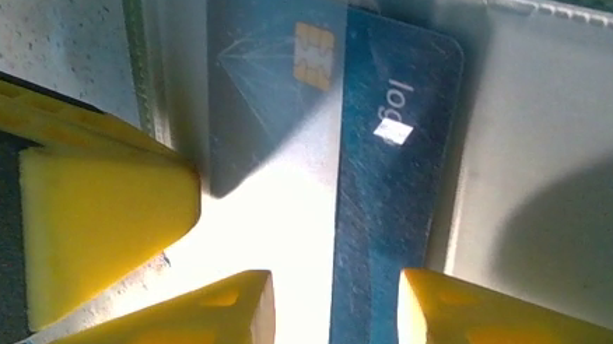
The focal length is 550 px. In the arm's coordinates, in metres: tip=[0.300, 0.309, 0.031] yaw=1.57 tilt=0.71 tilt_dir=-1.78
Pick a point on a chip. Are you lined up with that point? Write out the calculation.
Chip: at (314, 56)
Spot straight below the gripper: (391, 252)
Offset right in the picture ≈ -0.018 m
Offset up in the picture ≈ 0.036 m
Picture right, in the arm's axes = (cos(yaw), sin(yaw)) = (cos(1.57), sin(1.57)) = (0.001, 1.000)
Picture up, in the arm's axes = (-sin(yaw), cos(yaw)) = (-1.000, 0.001)
Move = offset right · picture right + offset up · picture up = -0.018 · (0.001, 1.000) + 0.036 · (-1.000, 0.001) = (-0.036, -0.018) m
New position = tip + move = (0.300, 0.309) + (-0.036, -0.018) = (0.264, 0.291) m
Length of the move = √((-0.036)² + (-0.018)²) = 0.040 m
Lined up (within 0.02 m)? 0.040 ≥ 0.02, so no
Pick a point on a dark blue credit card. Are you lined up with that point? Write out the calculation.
Dark blue credit card: at (389, 174)
Spot straight below the gripper: (391, 252)
Offset right in the picture ≈ -0.001 m
Offset up in the picture ≈ 0.017 m
Picture right, in the arm's axes = (cos(yaw), sin(yaw)) = (cos(1.57), sin(1.57)) = (0.001, 1.000)
Picture up, in the arm's axes = (-sin(yaw), cos(yaw)) = (-1.000, 0.001)
Move = offset right · picture right + offset up · picture up = -0.001 · (0.001, 1.000) + 0.017 · (-1.000, 0.001) = (-0.017, -0.001) m
New position = tip + move = (0.300, 0.309) + (-0.017, -0.001) = (0.283, 0.308) m
Length of the move = √((-0.017)² + (-0.001)²) = 0.017 m
Lined up (within 0.02 m)? 0.017 < 0.02, so yes
